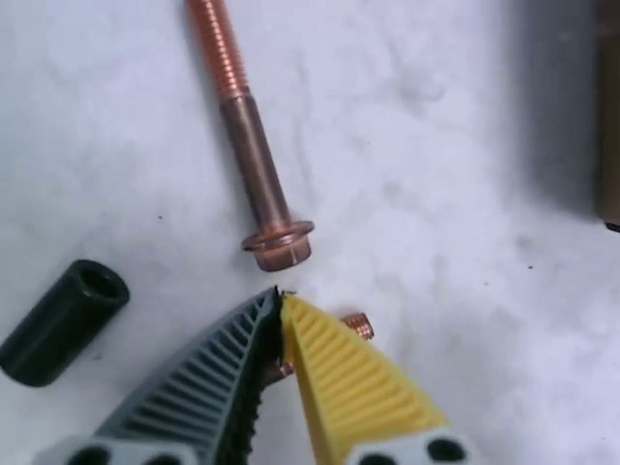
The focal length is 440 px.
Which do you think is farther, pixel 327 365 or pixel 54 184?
pixel 54 184

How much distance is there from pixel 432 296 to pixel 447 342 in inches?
0.66

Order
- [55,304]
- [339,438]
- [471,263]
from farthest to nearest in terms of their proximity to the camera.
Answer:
[471,263], [55,304], [339,438]

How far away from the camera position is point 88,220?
0.412 feet

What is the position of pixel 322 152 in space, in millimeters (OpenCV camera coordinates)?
(3, -23, 126)

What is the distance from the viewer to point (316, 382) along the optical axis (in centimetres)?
9.3

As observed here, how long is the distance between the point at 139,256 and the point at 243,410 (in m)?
0.061

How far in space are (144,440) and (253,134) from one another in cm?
7.4

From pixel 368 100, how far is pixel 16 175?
100 mm

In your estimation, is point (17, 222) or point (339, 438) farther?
point (17, 222)

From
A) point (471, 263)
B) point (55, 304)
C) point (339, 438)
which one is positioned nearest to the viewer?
point (339, 438)

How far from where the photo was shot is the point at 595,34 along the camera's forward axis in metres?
0.123

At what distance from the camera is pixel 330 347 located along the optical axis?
0.101 meters

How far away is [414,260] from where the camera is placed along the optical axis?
5.32 inches

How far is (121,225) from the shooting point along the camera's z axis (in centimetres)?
12.6

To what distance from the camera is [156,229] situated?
12.7 cm

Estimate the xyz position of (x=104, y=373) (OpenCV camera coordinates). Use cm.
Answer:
(-6.5, 4.4, 13.6)

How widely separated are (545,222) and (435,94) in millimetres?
53

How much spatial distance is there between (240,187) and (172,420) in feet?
0.219

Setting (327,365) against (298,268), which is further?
(298,268)

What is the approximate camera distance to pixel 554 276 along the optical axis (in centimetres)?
14.0

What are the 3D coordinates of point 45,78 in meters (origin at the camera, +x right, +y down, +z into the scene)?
(-0.071, -0.041, 0.116)

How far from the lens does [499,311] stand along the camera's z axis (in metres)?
0.141
